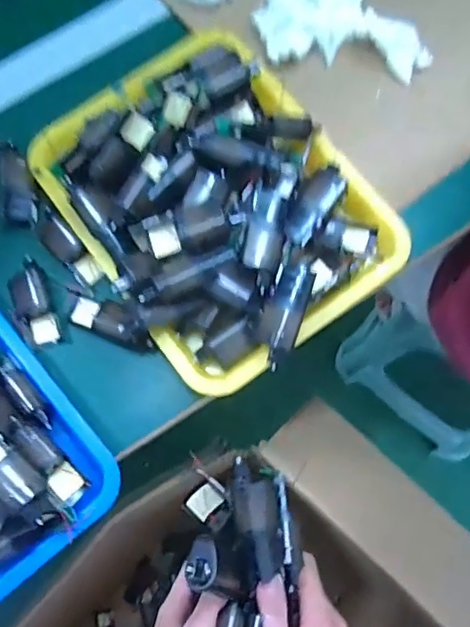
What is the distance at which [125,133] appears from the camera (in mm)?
556

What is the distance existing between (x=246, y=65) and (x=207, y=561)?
1.533ft

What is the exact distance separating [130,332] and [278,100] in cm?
28.6

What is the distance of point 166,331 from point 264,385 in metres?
0.955

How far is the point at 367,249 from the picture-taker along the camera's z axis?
22.59 inches

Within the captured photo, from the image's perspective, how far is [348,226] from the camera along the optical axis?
1.886ft

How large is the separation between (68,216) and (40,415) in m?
0.203

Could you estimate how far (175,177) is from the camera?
0.539 m

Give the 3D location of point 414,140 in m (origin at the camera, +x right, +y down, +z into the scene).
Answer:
(0.191, -0.184, 0.621)

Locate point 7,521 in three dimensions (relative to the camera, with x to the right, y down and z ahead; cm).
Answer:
(-19.6, 17.9, 45.1)

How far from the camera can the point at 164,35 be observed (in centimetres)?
66.8

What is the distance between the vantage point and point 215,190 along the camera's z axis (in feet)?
1.803

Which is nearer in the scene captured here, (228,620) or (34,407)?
(228,620)

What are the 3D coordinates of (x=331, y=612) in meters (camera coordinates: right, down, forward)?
(0.078, 0.239, 0.431)

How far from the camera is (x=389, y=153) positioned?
626 millimetres

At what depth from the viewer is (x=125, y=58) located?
67.0 cm

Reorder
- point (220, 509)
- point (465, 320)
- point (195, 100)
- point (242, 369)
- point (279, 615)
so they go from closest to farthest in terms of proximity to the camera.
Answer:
1. point (279, 615)
2. point (220, 509)
3. point (242, 369)
4. point (195, 100)
5. point (465, 320)

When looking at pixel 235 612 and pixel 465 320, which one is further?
pixel 465 320

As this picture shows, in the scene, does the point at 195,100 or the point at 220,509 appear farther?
the point at 195,100

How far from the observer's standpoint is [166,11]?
2.173 feet

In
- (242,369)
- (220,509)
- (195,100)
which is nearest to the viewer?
(220,509)

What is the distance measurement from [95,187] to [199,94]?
0.469 feet
